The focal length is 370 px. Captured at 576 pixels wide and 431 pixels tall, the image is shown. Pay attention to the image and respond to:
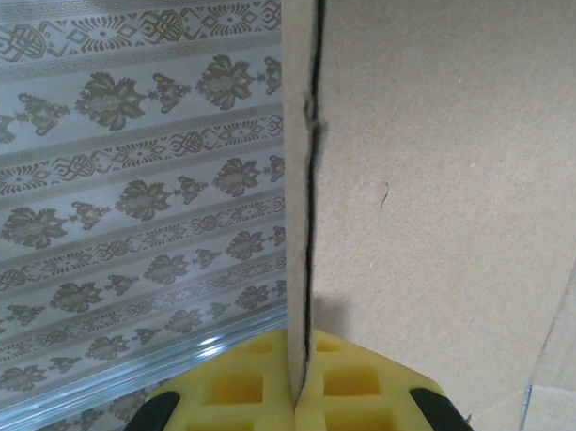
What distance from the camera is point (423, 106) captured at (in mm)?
102

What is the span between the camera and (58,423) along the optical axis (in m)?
0.639

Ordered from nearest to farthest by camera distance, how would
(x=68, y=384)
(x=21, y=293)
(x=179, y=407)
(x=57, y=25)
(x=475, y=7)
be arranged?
(x=179, y=407) < (x=475, y=7) < (x=57, y=25) < (x=21, y=293) < (x=68, y=384)

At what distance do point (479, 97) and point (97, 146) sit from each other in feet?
1.433

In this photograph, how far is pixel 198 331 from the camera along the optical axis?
0.721m

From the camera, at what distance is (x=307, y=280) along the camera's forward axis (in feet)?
0.215

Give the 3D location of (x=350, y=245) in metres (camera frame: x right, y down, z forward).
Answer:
(0.019, 0.009, 0.111)

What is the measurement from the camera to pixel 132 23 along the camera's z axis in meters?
0.375

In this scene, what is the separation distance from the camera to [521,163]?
0.411 ft

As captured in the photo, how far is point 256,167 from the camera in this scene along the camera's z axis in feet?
1.788

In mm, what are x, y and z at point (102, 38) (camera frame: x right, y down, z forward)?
(-190, -182, 373)

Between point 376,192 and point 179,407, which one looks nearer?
point 179,407

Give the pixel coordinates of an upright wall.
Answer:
[438, 175]

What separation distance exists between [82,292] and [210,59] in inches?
15.46

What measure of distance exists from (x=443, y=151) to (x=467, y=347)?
94 mm

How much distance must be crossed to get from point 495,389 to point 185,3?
1.398ft

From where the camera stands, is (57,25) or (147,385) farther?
(147,385)

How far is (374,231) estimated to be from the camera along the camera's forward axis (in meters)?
0.112
